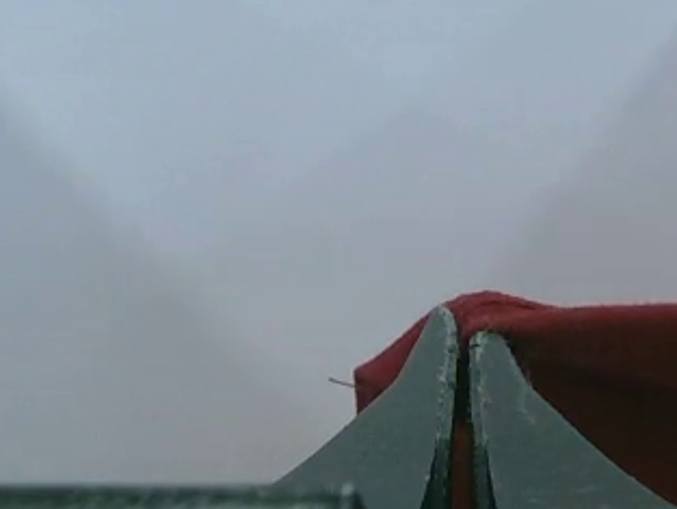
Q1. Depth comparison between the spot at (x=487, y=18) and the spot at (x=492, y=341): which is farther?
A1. spot at (x=487, y=18)

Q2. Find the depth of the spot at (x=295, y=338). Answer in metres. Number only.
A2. 0.850

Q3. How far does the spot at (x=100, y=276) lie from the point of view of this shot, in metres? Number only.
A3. 0.785

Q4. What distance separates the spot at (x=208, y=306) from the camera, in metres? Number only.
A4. 0.818

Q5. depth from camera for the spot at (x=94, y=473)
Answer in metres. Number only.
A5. 0.848

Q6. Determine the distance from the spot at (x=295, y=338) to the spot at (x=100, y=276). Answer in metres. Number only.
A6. 0.190

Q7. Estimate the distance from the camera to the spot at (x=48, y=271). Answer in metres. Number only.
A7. 0.773

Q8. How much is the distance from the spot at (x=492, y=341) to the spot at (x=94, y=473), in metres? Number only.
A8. 0.787

